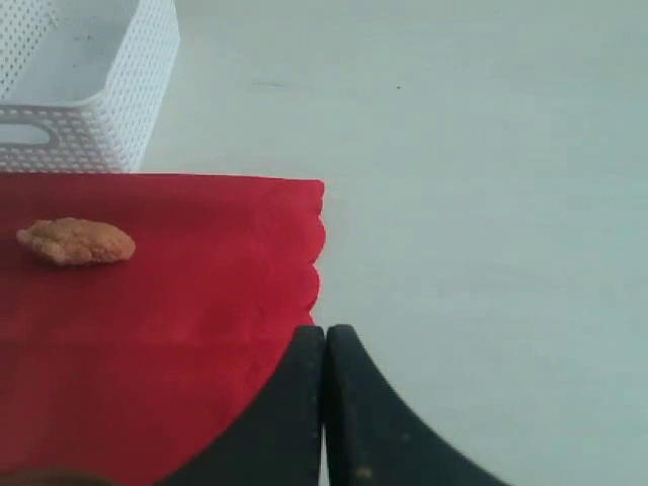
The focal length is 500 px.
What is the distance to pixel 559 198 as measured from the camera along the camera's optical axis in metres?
0.38

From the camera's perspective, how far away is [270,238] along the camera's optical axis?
350 mm

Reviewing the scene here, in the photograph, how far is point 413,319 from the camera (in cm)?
32.6

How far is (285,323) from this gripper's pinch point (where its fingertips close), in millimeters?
201

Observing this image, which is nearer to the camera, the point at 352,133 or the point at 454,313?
the point at 454,313

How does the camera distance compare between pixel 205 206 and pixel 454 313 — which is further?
pixel 205 206

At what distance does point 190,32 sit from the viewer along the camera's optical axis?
49.5 cm

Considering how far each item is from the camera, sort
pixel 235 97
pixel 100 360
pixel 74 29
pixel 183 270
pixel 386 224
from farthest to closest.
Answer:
pixel 74 29, pixel 235 97, pixel 386 224, pixel 183 270, pixel 100 360

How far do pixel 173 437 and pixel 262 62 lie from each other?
1.092ft

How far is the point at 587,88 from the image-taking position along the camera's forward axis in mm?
455

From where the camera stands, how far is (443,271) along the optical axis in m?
0.35

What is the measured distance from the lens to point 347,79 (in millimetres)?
460

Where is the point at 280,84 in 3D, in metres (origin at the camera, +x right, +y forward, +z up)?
(-0.037, 0.454, 0.126)

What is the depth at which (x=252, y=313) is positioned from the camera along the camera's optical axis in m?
0.32

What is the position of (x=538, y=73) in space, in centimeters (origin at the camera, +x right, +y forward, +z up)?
(20.1, 46.6, 13.9)

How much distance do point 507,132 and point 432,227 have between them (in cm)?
12.3

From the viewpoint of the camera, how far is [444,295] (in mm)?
336

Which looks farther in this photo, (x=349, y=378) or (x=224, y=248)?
(x=224, y=248)

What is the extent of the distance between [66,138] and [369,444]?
0.34 metres

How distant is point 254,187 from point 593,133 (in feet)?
0.94

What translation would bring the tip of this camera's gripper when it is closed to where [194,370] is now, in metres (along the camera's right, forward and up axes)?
(-0.077, 0.181, -0.054)

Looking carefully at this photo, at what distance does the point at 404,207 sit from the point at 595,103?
0.21 metres

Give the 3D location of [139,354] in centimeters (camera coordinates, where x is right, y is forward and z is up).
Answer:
(-11.1, 30.6, -8.0)

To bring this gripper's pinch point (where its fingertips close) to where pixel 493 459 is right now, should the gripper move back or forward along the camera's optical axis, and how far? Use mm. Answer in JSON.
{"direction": "forward", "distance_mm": 159}

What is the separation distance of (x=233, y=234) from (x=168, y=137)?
119 mm

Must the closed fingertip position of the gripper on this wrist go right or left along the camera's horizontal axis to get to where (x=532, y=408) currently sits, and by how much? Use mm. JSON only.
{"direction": "right", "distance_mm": 122}

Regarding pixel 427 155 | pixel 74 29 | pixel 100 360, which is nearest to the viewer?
pixel 100 360
